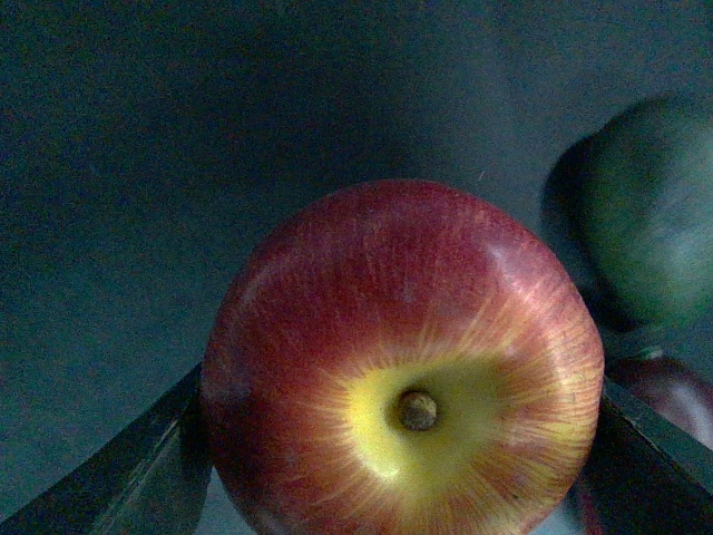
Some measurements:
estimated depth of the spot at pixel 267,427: 0.07 m
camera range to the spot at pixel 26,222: 0.23 m
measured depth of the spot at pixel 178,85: 0.23 m
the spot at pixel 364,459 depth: 0.07 m
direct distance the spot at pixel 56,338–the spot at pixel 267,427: 0.21 m
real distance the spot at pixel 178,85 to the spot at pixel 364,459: 0.22 m
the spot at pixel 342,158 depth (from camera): 0.23 m
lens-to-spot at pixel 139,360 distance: 0.22 m
